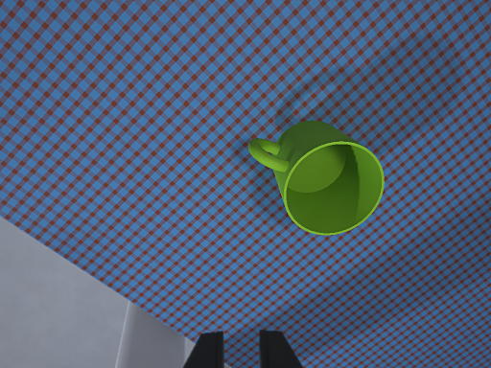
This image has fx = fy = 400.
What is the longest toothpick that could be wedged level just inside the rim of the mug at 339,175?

0.077 m.

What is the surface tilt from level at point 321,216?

87°.

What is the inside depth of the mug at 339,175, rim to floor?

0.069 m.

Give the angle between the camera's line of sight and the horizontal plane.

64°.

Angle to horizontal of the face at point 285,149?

87°.

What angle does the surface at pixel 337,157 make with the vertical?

90°.

